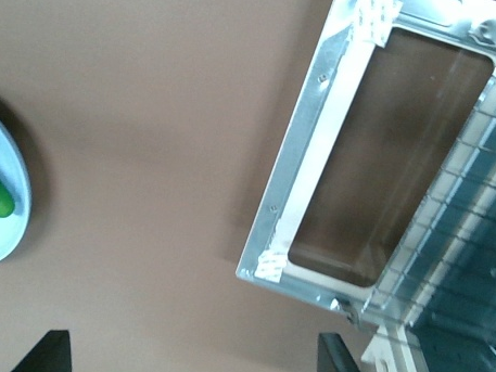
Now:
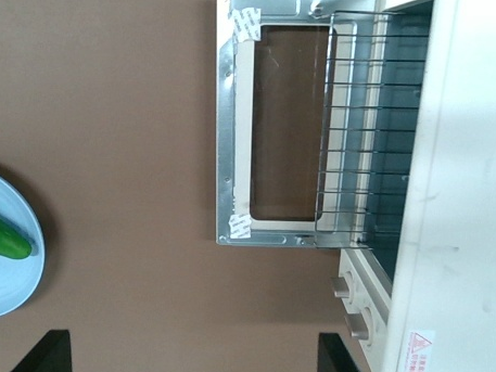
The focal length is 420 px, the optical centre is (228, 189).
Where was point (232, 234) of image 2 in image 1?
[258, 272]
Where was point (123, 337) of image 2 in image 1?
[96, 328]
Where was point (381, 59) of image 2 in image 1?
out of view
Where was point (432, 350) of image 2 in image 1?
out of view
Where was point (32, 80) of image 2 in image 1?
[61, 4]
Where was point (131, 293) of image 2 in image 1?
[119, 288]
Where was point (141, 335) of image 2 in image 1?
[117, 333]
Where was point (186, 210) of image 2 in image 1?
[210, 221]
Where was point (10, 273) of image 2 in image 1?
out of view
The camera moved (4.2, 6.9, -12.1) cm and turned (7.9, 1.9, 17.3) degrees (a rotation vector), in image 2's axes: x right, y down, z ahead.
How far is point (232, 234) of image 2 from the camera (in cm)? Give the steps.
Match in image 1: (258, 272)
Lens distortion: small
Corrected for the turn = (258, 272) rotated by (-7.9, -1.9, -17.3) degrees = (278, 322)
Shift in y = 322 - 234 = 88 px
Pixels from centre = 322 - 189 = 133 px
Depth = (focal length * move down - pixels from centre * move ahead) / shift = (420 * 6.9 - 133 * (-12.1)) / 88 = (2898 - (-1609.3)) / 88 = 4507.3 / 88 = 51.2 cm
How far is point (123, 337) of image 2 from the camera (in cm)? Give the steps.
Match in image 1: (96, 328)
Lens distortion: small
Corrected for the turn = (96, 328) rotated by (-7.9, -1.9, -17.3) degrees = (132, 435)
Shift in y = 435 - 337 = 98 px
Pixels from centre = 435 - 189 = 246 px
Depth = (focal length * move down - pixels from centre * move ahead) / shift = (420 * 6.9 - 246 * (-12.1)) / 98 = (2898 - (-2976.6)) / 98 = 5874.6 / 98 = 59.9 cm
